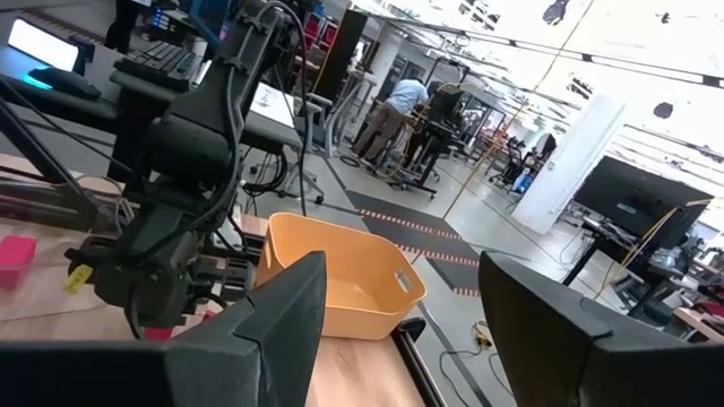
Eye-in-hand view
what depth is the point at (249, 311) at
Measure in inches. 2.7 inches
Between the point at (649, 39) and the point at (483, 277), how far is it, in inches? 204.1 inches
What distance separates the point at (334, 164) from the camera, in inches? 189.6 inches
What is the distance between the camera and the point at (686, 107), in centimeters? 399.7 centimeters
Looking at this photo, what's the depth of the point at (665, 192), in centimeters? 239.5 centimeters
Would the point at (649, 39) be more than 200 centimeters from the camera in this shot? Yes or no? Yes
